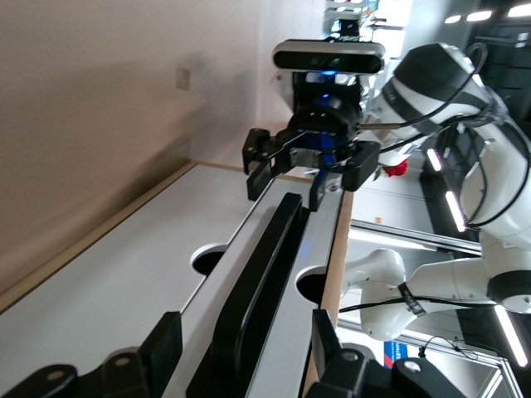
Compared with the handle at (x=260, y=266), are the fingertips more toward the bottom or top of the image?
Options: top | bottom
bottom
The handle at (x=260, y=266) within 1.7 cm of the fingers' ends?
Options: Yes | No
No
